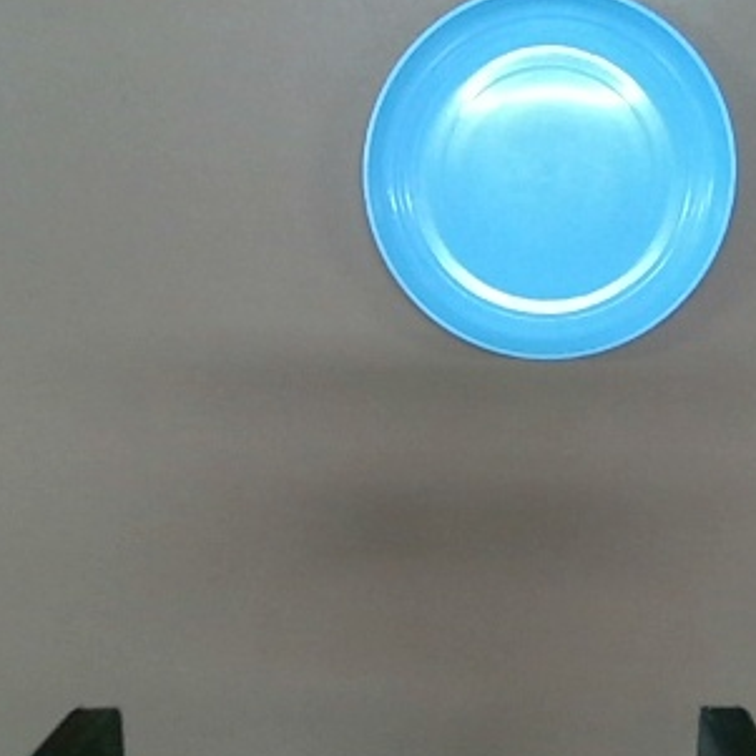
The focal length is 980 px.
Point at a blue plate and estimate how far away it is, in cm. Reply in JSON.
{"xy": [548, 136], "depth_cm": 53.2}
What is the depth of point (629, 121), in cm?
52.9
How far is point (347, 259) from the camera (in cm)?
55.6
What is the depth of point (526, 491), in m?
0.581
